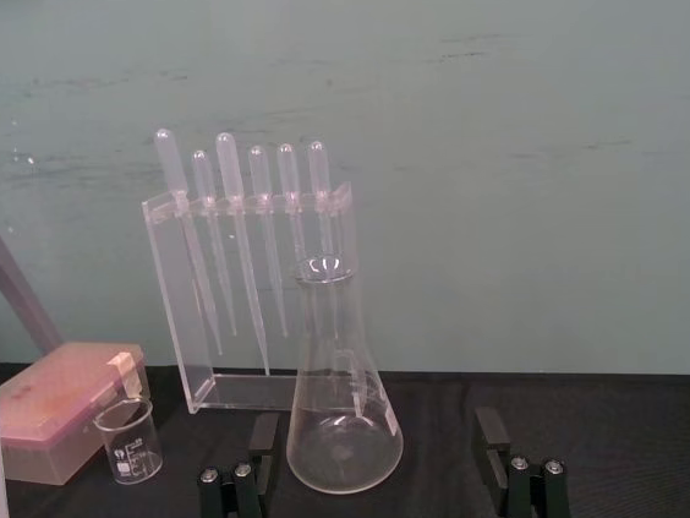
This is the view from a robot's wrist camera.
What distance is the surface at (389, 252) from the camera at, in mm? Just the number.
688

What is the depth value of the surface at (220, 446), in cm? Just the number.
38.1

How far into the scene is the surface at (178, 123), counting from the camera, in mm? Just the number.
691

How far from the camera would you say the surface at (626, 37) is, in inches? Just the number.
21.4

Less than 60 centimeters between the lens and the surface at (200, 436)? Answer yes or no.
yes

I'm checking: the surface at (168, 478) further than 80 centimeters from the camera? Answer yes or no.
no

